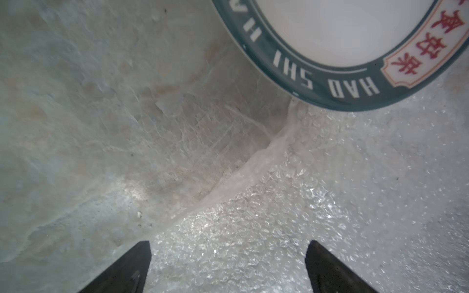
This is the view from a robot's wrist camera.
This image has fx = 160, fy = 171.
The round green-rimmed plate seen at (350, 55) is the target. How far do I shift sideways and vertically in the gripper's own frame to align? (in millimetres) 81 millimetres to the right and 90 millimetres up.
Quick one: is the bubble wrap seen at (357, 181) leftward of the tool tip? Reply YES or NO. NO.
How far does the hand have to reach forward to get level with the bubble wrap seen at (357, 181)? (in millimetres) Around 60 millimetres.
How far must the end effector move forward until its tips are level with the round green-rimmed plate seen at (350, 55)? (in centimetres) Around 6.2 centimetres.
